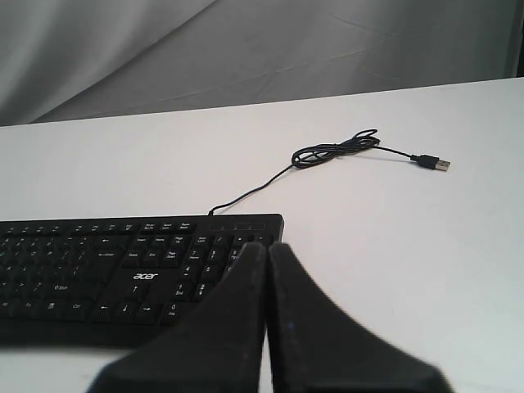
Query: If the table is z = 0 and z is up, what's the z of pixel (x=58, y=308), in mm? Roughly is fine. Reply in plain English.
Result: Its height is 19 millimetres.
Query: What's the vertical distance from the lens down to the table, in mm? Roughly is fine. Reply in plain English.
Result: The camera is at 265 millimetres.
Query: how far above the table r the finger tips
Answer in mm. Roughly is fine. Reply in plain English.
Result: I'd estimate 173 millimetres.
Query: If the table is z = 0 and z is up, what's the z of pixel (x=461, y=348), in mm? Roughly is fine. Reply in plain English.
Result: Its height is 0 millimetres.
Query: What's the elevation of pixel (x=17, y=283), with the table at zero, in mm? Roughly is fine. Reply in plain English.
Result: It's 20 millimetres up.
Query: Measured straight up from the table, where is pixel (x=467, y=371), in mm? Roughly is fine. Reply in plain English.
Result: Its height is 0 millimetres.
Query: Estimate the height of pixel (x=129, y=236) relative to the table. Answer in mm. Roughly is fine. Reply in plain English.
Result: Its height is 19 millimetres.
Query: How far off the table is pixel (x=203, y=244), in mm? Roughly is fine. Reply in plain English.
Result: Its height is 22 millimetres.
